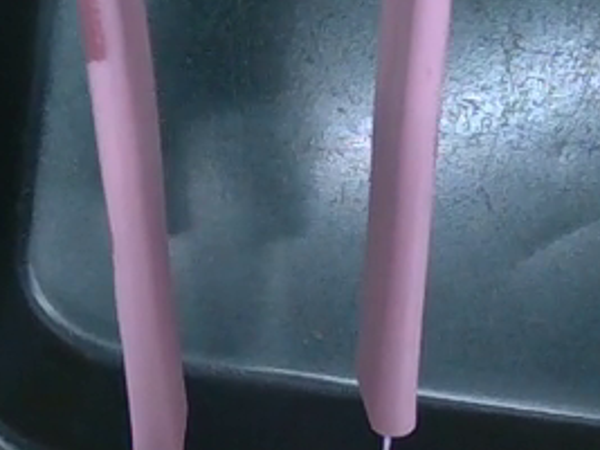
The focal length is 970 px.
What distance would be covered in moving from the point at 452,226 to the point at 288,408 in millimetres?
50

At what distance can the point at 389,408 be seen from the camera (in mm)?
127

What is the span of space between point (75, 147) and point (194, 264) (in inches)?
1.22

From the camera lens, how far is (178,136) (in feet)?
0.57

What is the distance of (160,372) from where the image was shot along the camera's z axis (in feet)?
0.42

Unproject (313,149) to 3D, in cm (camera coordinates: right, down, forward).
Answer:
(0.3, -1.3, 17.6)

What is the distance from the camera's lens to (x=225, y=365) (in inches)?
7.71

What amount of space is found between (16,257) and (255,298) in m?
0.04

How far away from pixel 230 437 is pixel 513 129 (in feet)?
0.26

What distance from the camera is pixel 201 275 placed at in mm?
186

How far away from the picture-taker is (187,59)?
166mm

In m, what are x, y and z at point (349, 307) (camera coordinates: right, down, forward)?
(0.010, 0.017, 0.192)

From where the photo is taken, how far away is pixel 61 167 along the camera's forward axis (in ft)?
0.57

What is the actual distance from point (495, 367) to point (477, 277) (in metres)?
0.02

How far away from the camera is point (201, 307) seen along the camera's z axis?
0.19m

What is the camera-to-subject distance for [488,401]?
0.21 metres

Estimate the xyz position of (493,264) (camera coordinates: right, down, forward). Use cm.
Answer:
(3.8, 0.8, 19.1)
